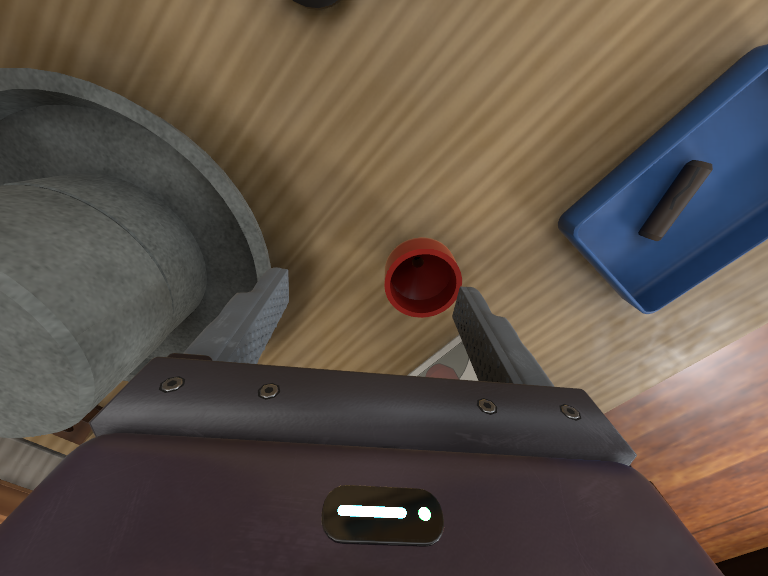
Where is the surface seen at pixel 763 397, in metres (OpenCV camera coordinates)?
(1.867, 0.539, 1.480)

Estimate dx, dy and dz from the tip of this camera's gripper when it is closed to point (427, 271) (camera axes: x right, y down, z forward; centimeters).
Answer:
(4.2, -1.7, 8.9)

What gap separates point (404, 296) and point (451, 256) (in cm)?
5.4

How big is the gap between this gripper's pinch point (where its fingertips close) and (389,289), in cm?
5.6

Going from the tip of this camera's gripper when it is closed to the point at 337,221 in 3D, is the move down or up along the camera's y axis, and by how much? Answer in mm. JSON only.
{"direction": "up", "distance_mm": 60}

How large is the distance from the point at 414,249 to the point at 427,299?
0.055 meters

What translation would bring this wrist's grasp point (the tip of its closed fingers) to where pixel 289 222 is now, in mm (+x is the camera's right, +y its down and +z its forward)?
(-75, -59, 94)

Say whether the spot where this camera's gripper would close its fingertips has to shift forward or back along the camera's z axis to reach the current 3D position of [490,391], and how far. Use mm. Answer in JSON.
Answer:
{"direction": "back", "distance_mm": 88}

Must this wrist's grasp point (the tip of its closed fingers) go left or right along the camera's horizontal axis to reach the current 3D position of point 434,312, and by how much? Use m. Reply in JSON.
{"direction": "right", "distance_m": 0.044}

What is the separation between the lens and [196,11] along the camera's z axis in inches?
7.63

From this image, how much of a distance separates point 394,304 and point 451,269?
0.052 metres

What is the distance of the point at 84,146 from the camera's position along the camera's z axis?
0.670 ft

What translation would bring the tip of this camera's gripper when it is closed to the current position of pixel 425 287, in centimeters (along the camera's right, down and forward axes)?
(4.0, -0.4, 8.6)

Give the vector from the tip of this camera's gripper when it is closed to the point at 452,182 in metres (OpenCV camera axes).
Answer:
(0.060, -0.088, 0.078)

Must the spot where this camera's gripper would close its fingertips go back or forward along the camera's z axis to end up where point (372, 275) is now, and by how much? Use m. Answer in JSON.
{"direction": "forward", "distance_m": 0.117}

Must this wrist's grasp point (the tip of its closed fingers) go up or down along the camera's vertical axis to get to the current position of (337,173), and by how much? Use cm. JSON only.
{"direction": "up", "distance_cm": 9.4}

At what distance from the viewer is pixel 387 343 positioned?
1.043 feet

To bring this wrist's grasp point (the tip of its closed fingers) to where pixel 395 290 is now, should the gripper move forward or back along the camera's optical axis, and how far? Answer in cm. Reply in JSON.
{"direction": "forward", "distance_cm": 7.6}

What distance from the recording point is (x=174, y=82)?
0.694 feet

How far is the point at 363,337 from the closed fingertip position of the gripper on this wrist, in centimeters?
15.9
